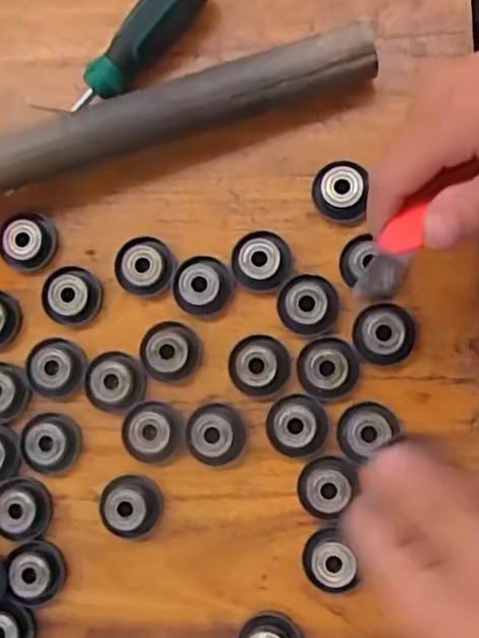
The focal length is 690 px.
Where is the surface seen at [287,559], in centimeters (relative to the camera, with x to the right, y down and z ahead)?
(2.6, 12.5, 36.2)

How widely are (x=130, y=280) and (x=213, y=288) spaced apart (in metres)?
0.046

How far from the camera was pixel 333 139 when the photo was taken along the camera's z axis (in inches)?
14.65

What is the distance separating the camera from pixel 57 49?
1.338 ft

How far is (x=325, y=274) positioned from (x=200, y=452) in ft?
0.377

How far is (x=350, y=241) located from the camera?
0.365 metres

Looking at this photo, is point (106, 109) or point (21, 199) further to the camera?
point (21, 199)

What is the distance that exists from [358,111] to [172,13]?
11.5 cm

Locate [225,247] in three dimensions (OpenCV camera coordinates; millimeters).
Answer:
(-7, -40, 378)

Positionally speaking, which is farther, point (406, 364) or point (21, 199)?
point (21, 199)

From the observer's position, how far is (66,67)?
40.3cm

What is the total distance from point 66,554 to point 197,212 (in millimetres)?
200

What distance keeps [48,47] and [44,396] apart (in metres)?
0.205

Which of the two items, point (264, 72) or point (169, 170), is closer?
point (264, 72)

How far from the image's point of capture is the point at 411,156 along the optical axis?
0.272 meters

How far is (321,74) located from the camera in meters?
0.352

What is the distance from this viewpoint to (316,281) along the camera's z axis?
0.363m

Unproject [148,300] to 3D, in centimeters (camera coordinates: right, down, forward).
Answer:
(-5.0, -1.1, 38.2)

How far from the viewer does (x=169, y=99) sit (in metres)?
0.355

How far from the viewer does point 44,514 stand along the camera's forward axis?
382 mm

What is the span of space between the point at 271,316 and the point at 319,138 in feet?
0.334
